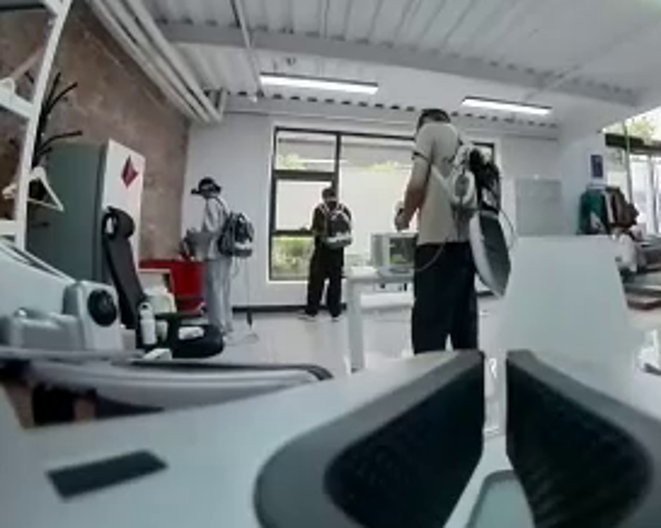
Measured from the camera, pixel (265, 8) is 2.85 m away.
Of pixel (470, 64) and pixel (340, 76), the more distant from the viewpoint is pixel (340, 76).
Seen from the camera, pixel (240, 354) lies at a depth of 3.50 m.
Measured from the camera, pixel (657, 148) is 3.97 m away.
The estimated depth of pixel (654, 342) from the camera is 2.31 m.
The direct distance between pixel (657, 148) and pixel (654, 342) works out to 3.86 m.
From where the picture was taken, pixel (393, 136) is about 5.15 m away.
